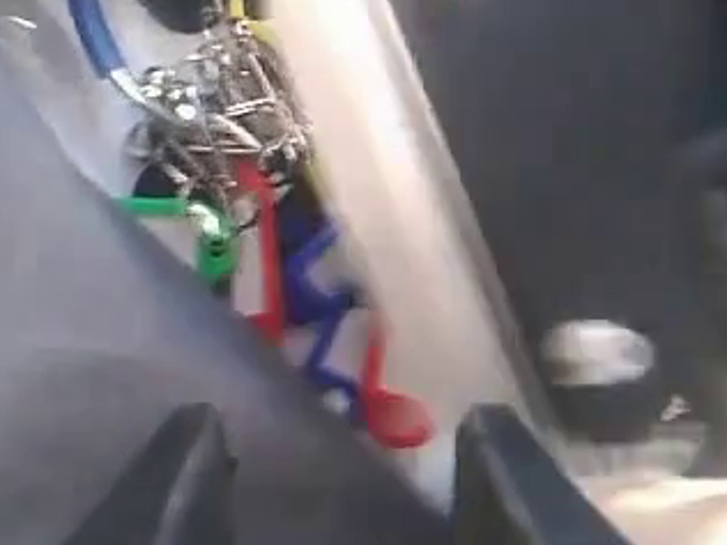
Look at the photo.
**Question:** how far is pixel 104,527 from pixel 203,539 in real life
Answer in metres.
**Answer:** Approximately 0.012 metres

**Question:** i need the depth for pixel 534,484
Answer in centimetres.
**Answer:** Approximately 9.9 centimetres

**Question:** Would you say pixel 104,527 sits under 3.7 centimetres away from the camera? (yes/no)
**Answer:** No

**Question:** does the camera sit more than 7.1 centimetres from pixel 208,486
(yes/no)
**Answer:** Yes

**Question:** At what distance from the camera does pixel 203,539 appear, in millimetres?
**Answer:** Approximately 101 millimetres

